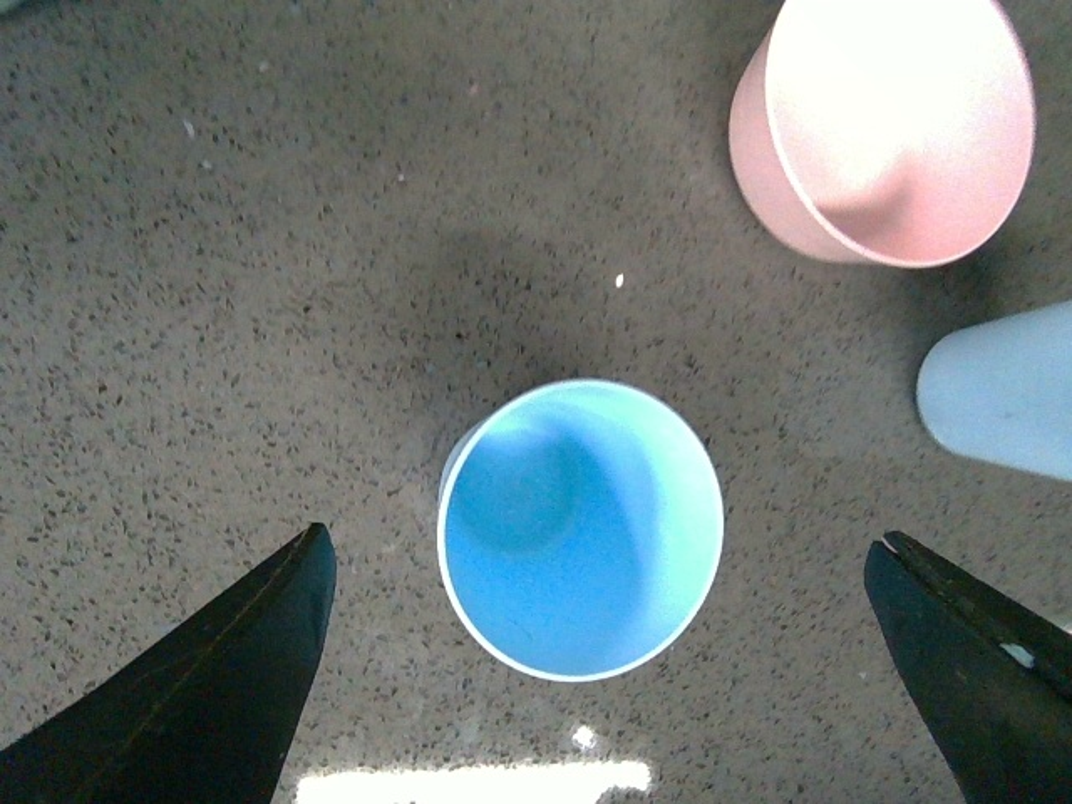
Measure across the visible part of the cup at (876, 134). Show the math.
True size ~ 11.2 cm
Endpoints: (729, 134), (1034, 134)
Apparent size = 1034 - 729 = 305 px
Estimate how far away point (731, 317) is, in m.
0.271
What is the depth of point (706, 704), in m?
0.264
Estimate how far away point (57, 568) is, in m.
0.211
